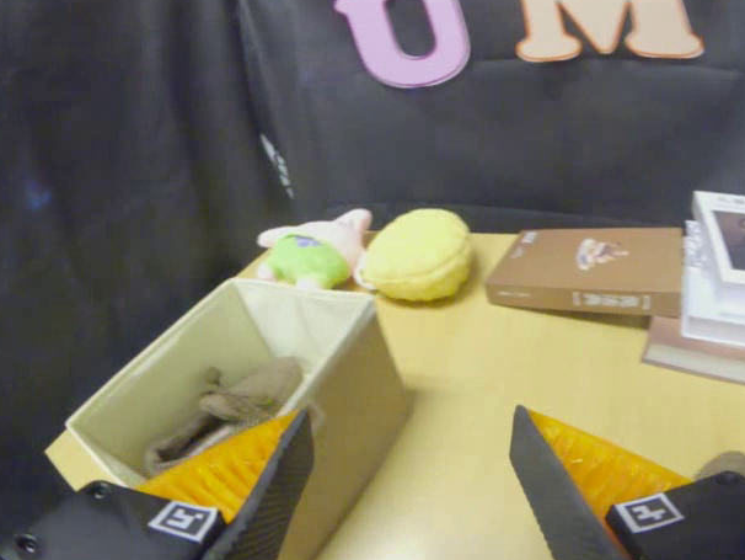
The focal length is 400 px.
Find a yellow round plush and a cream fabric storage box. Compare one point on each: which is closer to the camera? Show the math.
Yellow round plush: at (419, 252), depth ≈ 56.5 cm
Cream fabric storage box: at (261, 320), depth ≈ 44.6 cm
Comparison: 44.6 < 56.5
Answer: cream fabric storage box
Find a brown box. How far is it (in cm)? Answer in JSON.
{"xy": [594, 268], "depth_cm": 50.1}
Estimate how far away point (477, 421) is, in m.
0.404
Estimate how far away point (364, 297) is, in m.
0.349
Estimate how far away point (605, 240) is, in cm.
55.8
